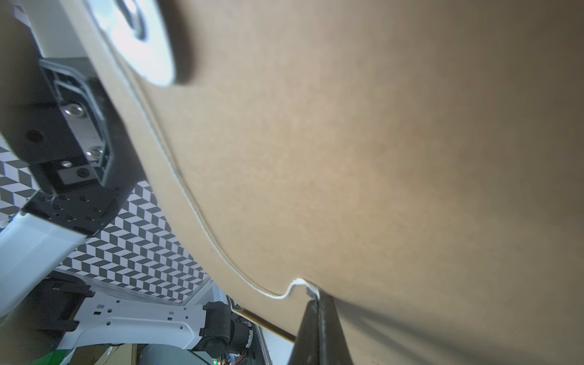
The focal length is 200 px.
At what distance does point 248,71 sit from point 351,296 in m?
0.08

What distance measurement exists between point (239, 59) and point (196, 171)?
43mm

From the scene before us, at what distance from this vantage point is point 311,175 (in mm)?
50

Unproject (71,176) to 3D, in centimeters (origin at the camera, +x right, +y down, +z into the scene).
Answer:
(-14.4, -0.8, 12.6)

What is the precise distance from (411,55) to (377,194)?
24 millimetres

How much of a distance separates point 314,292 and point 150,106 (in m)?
0.09

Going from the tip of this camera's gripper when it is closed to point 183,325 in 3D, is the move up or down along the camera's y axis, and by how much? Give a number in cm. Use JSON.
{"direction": "down", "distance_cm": 19.4}

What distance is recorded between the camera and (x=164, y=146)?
0.07 m

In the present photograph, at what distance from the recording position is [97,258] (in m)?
0.53

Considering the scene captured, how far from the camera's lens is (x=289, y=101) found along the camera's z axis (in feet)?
0.14

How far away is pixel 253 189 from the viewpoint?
0.06 metres

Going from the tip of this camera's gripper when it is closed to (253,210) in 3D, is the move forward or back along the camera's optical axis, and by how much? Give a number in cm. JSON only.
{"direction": "back", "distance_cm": 2.1}

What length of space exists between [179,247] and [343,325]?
26.92 inches

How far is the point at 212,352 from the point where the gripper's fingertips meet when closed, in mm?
475

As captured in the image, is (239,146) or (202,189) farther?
(202,189)

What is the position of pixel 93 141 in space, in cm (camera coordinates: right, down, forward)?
(-11.6, -2.5, 11.2)

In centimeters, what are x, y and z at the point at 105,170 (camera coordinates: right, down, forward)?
(-11.2, -1.0, 11.4)

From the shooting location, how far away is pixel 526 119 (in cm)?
3.0

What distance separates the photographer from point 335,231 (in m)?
0.06

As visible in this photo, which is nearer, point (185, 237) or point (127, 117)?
point (127, 117)

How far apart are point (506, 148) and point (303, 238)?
0.180ft

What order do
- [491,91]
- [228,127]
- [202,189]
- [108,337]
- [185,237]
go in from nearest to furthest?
[491,91]
[228,127]
[202,189]
[185,237]
[108,337]

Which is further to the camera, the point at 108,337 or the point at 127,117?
the point at 108,337

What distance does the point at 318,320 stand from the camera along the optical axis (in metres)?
0.08

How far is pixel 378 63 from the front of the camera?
3.4cm

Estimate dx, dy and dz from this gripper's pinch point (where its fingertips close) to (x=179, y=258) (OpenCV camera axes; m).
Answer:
(-0.408, 0.157, 0.563)

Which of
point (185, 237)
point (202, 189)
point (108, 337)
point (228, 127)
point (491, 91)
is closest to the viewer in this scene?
point (491, 91)
